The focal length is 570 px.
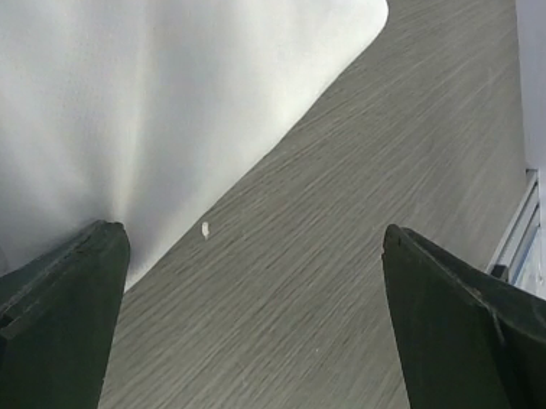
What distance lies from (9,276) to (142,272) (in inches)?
2.44

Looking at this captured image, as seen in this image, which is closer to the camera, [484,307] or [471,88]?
[484,307]

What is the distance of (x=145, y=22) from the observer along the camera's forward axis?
0.525 feet

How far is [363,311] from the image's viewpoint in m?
0.30

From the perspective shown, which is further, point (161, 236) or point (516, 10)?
point (516, 10)

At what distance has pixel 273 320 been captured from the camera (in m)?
0.23

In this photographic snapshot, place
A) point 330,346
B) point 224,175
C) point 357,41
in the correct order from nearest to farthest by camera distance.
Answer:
point 224,175, point 357,41, point 330,346

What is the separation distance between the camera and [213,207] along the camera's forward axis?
19.4 cm

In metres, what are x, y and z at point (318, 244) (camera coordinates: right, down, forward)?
(0.020, 0.018, 0.255)

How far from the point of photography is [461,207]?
1.413ft

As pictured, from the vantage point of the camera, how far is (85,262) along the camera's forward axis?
0.12 meters

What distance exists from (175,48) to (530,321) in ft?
0.42

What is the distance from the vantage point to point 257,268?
217 mm

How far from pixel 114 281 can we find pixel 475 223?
384 millimetres

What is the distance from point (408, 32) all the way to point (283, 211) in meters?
0.16

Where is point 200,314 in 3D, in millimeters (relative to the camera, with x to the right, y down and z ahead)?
(-24, 36, 191)

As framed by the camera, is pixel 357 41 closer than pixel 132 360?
No

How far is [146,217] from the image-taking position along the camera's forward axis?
16.5 cm

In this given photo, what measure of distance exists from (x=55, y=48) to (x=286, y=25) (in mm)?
103

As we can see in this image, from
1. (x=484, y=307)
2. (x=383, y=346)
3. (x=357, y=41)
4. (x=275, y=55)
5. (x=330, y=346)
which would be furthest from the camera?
(x=383, y=346)

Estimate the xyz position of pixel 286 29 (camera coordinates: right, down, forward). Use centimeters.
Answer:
(0.5, -6.7, 21.4)

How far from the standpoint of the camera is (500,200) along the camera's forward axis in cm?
53.7

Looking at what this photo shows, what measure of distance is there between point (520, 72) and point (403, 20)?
0.33m
